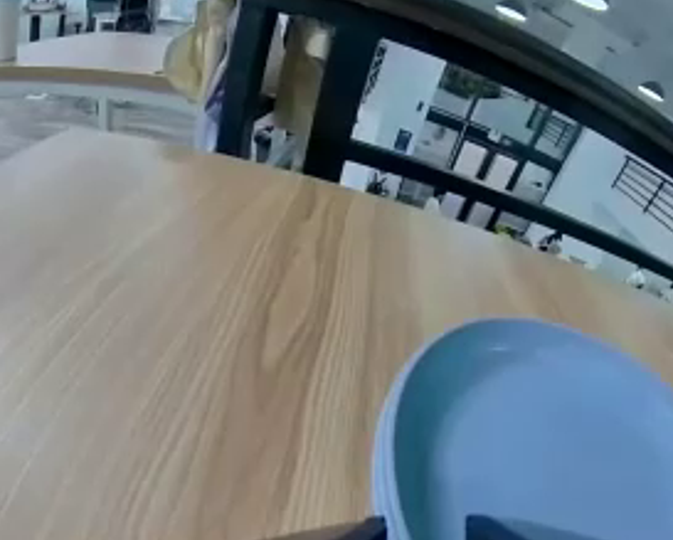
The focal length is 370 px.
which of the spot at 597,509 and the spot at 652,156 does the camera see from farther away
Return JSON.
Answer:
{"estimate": "spot at 652,156"}
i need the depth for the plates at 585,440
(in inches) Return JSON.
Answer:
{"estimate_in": 5.8}
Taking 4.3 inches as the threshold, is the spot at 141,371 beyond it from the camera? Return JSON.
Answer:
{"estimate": true}
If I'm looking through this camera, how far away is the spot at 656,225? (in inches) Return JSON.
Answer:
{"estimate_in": 187.8}
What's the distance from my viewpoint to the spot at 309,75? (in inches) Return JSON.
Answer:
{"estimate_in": 22.8}
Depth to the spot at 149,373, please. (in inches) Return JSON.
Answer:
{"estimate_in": 7.7}
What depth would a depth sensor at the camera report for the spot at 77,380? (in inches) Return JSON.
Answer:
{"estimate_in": 7.1}
